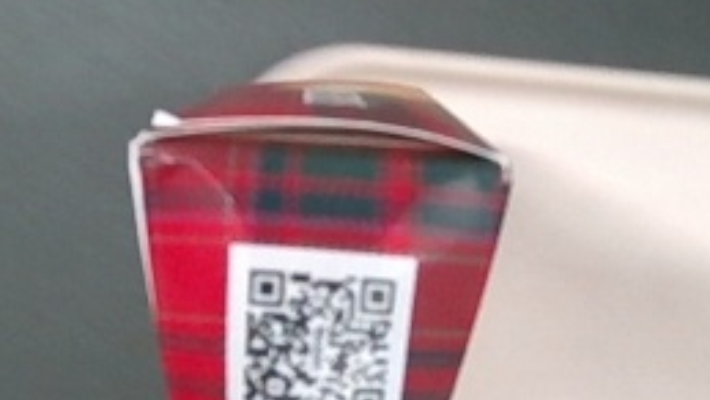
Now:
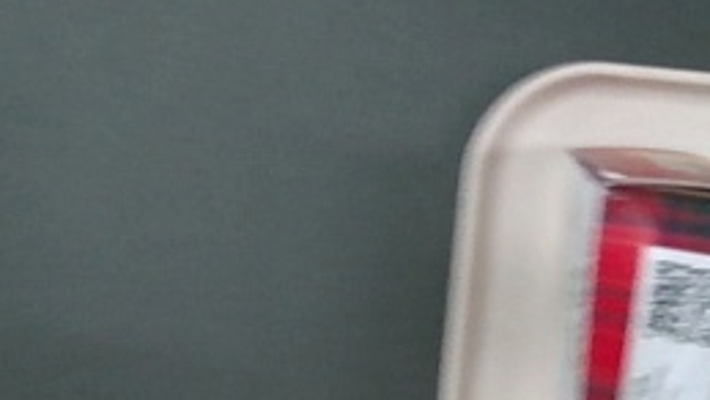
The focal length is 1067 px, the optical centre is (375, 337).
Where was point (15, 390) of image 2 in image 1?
out of view
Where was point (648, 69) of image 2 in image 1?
[430, 57]
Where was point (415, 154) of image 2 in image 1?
hidden
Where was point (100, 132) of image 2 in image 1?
out of view
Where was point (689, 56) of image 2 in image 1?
[480, 41]
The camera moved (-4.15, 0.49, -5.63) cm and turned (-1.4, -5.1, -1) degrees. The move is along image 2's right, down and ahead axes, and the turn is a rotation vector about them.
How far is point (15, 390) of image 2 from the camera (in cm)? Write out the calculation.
Match in image 1: out of view, so can't triangulate
Depth ≈ 35.3 cm
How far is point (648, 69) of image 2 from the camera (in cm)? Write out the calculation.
Match in image 1: (430, 57)
Lens distortion: small
Corrected for the turn = (430, 57) rotated by (1.4, 5.1, 1) degrees = (532, 28)
Disparity in x = 532 − 648 = -116 px
Pixels from centre = 532 − 375 = 157 px
Depth = (focal length × move right − pixels from centre × move ahead) ÷ disparity = (1067 × (-4.15) − 157 × (-5.63)) ÷ (-116) = (-4428.05 − (-883.91)) ÷ (-116) = -3544.14 ÷ (-116) = 30.6 cm
